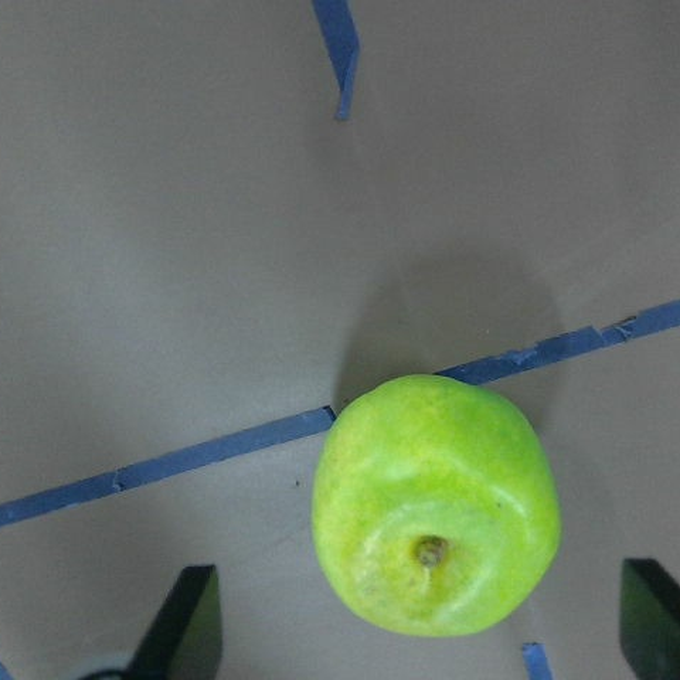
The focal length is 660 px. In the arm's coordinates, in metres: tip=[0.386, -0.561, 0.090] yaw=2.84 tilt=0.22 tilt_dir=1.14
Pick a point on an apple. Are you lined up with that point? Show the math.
Apple: pixel (435, 509)
Where the gripper would land: (411, 514)
Offset right in the picture: about 0.007 m
Offset up in the picture: about 0.002 m
Picture right, in the arm's axes = (cos(yaw), sin(yaw)) = (cos(2.84), sin(2.84)) = (-0.955, 0.297)
Picture up, in the arm's axes = (-sin(yaw), cos(yaw)) = (-0.297, -0.955)
Move = offset right * picture right + offset up * picture up = 0.007 * (-0.955, 0.297) + 0.002 * (-0.297, -0.955) = (-0.007, 0.000) m
Target = tip + move = (0.386, -0.561) + (-0.007, 0.000) = (0.379, -0.561) m
Length of the move = sqrt((-0.007)^2 + 0.000^2) = 0.007 m
Lined up (within 0.02 m)? 0.007 < 0.02, so yes
